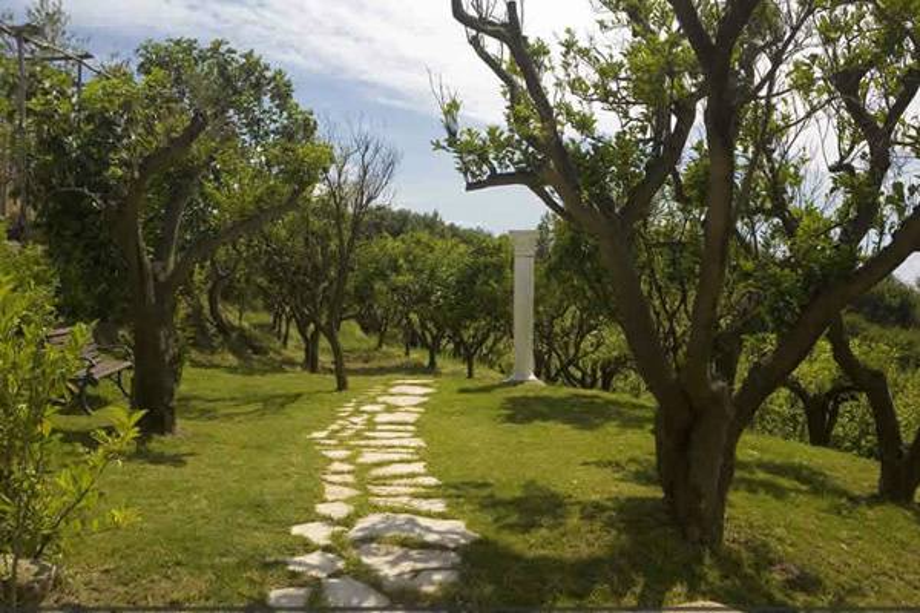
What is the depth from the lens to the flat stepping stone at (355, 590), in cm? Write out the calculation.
Edge pixels: (322, 596), (387, 598)
Actual size across the line of sight ≈ 32.2 cm
Size in pixels = √((387 − 322)² + (598 − 596)²) = 65 px
Focal length ≈ 790 px
Depth = focal length × actual size ÷ size in pixels = 790 × 32.2 ÷ 65 = 391.4 cm
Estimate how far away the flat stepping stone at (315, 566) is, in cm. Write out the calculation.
Edge pixels: (290, 558), (342, 570)
Actual size across the line of sight ≈ 29.1 cm
Size in pixels = √((342 − 290)² + (570 − 558)²) = 53 px
Depth = focal length × actual size ÷ size in pixels = 790 × 29.1 ÷ 53 = 433.8 cm
